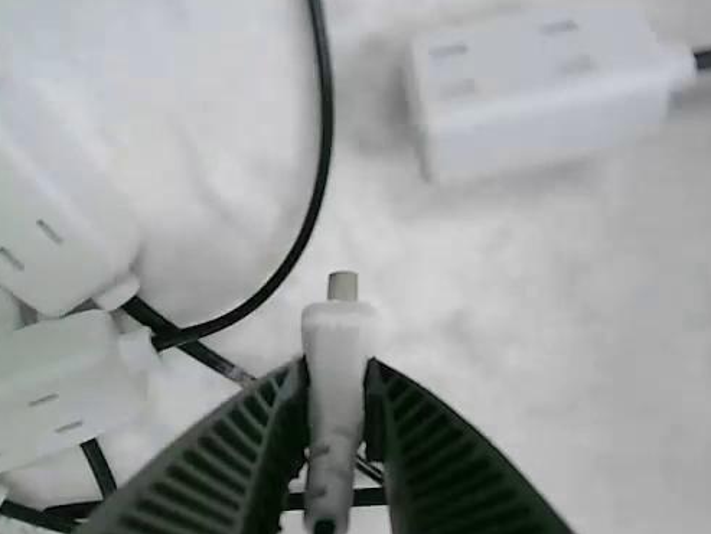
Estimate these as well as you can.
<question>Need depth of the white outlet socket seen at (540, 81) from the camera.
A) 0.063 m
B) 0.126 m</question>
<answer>B</answer>
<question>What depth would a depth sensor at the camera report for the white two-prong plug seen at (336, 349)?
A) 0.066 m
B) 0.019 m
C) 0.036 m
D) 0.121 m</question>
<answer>D</answer>
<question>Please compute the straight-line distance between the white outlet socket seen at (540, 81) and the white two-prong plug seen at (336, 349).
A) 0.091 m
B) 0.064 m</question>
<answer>B</answer>
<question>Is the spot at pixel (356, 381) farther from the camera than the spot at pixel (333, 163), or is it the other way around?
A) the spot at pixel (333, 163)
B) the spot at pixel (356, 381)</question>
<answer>A</answer>
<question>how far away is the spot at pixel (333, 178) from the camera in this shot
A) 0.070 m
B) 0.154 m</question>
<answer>B</answer>
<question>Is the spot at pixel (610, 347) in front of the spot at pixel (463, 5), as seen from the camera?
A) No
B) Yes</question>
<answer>A</answer>
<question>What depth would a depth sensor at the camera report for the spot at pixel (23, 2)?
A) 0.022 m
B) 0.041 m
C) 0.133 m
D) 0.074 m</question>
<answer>C</answer>
